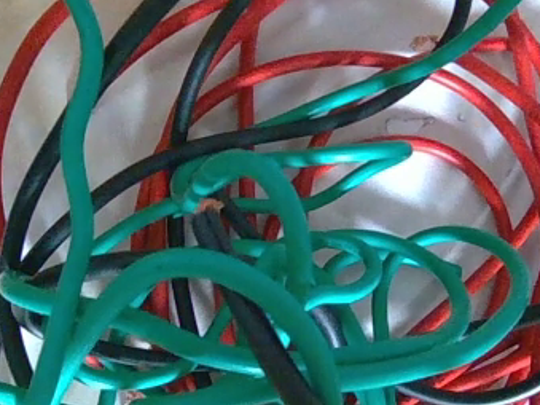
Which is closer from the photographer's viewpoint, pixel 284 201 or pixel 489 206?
pixel 284 201

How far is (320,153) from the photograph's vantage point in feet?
0.40

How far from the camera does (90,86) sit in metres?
0.09

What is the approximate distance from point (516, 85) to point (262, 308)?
9.2 cm

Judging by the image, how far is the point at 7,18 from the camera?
124mm

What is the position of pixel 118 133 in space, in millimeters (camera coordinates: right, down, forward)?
(-30, -14, 126)

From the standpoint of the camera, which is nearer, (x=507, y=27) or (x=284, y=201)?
(x=284, y=201)

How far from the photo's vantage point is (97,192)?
110mm

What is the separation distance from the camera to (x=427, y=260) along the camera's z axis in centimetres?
11.3

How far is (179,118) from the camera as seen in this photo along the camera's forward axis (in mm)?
118

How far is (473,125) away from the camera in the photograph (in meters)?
0.14

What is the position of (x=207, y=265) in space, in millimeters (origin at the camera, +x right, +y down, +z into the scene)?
(-7, 7, 72)

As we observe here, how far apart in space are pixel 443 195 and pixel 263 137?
0.152ft

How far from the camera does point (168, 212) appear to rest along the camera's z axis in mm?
110

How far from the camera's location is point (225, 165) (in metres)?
0.10

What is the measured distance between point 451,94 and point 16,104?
0.09 metres

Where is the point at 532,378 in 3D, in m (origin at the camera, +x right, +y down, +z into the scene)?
(0.050, 0.034, 0.118)

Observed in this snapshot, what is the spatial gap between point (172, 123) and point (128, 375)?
0.158ft

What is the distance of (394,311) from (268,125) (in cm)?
4.8

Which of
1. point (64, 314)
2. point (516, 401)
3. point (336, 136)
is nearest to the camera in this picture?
point (64, 314)

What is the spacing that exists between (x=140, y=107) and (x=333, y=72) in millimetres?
42

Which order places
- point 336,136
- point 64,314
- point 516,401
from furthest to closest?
1. point 336,136
2. point 516,401
3. point 64,314
